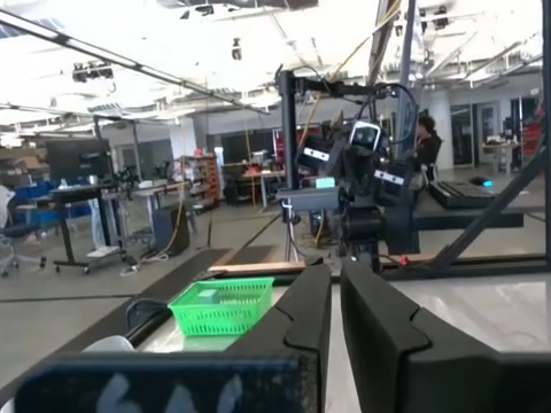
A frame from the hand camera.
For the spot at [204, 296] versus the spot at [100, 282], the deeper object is the spot at [100, 282].
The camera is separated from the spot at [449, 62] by 4.39 m.
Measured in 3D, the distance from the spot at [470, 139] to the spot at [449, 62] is 0.98 m.
